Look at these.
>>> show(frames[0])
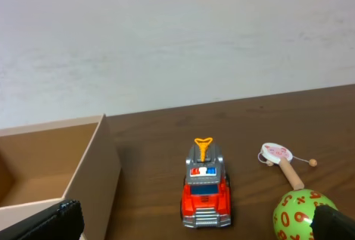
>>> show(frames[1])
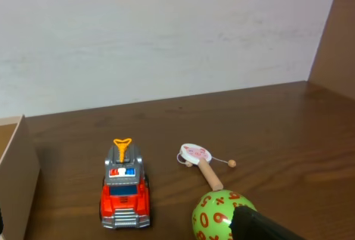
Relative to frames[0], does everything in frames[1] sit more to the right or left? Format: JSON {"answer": "left"}
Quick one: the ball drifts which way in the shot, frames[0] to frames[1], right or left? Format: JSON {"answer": "left"}
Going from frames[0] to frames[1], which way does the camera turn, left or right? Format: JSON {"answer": "right"}
